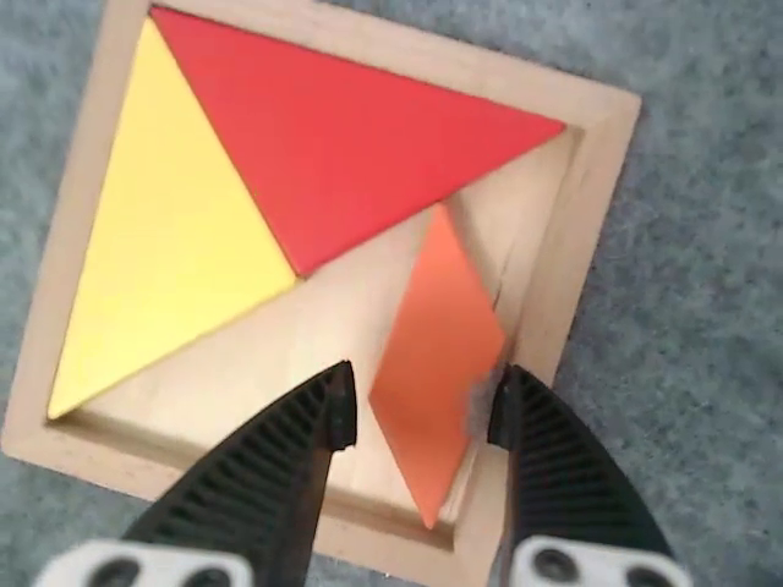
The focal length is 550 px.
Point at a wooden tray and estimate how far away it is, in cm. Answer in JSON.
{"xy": [602, 182], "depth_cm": 12.9}
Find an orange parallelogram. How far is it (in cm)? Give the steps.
Location: (436, 349)
Opposite edges: (384, 349), (479, 382)
Apparent span = sqrt((479 - 384)^2 + (382 - 349)^2) = 101 px
True span: about 2.4 cm
Depth = focal length * true span / apparent span = 550 * 2.4 / 101 = 13.1 cm
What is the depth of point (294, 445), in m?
0.099
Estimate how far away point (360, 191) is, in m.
0.136
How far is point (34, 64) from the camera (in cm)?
14.3
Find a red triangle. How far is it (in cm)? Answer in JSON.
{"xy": [341, 136], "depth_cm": 13.6}
